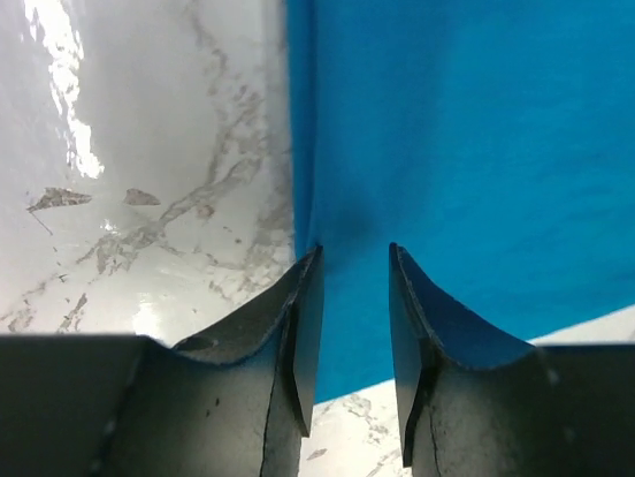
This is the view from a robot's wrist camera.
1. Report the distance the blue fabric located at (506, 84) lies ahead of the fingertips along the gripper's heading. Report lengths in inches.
Looks like 1.7 in.
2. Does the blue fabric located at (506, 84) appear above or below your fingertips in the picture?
The blue fabric located at (506, 84) appears above the fingertips in the picture.
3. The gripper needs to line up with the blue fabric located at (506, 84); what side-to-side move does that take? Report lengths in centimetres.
5.0 cm to the right, more or less.
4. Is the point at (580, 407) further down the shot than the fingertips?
Yes.
